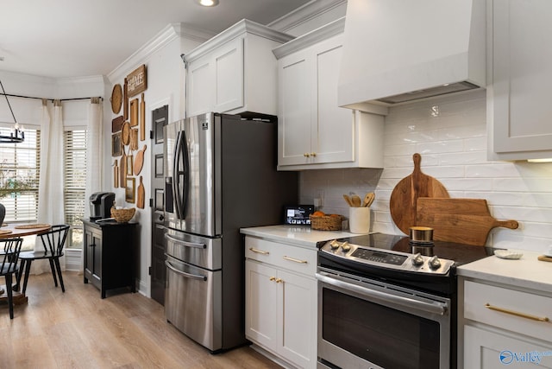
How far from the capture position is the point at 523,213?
76.8 inches

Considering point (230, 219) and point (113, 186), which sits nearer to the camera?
point (230, 219)

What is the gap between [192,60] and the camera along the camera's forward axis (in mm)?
3578

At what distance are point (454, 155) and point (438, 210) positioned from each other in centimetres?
33

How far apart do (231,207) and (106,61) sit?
3.26 metres

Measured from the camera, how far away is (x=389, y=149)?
2.56 m

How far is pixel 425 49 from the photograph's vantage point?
1832mm

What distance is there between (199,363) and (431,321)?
1684 millimetres

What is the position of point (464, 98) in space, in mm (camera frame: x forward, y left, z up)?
(2170, -1082, 495)

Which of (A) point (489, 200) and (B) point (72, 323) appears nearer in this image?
(A) point (489, 200)

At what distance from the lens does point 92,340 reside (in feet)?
9.84

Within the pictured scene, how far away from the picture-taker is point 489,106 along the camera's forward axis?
178cm

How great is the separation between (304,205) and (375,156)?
768 mm

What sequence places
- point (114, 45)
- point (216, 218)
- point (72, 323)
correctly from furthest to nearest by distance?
point (114, 45), point (72, 323), point (216, 218)

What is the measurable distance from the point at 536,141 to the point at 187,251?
2344 mm

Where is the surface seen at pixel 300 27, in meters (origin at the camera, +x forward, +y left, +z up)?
(3.29, -0.21, 1.36)

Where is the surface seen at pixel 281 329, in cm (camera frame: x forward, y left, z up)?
(247, -4, -95)

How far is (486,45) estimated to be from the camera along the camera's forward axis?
178 cm

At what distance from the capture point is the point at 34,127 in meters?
5.39

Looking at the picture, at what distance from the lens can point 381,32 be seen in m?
2.04

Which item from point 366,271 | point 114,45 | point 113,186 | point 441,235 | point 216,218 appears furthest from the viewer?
point 113,186

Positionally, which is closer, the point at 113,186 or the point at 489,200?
the point at 489,200

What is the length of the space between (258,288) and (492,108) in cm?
182
